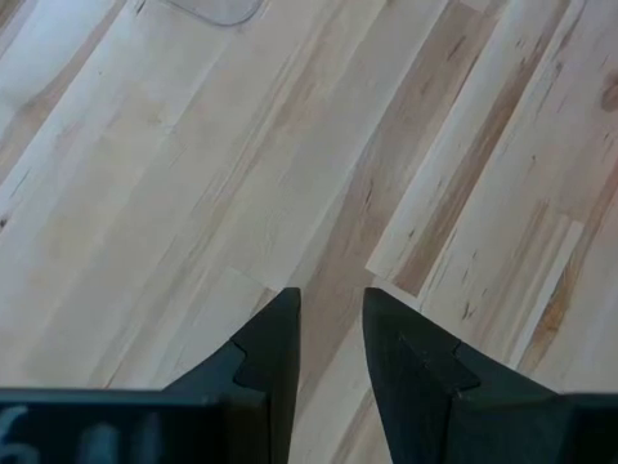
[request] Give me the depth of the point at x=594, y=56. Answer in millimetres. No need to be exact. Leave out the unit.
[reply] 341
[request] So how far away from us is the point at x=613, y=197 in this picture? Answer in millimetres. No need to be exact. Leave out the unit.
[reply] 326
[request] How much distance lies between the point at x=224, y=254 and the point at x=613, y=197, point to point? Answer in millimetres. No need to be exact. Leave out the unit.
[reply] 302
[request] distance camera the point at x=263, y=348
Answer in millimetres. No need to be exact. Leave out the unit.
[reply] 70
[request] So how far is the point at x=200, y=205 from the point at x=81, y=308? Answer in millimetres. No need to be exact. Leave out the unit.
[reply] 113
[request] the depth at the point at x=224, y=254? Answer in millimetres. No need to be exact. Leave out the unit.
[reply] 306
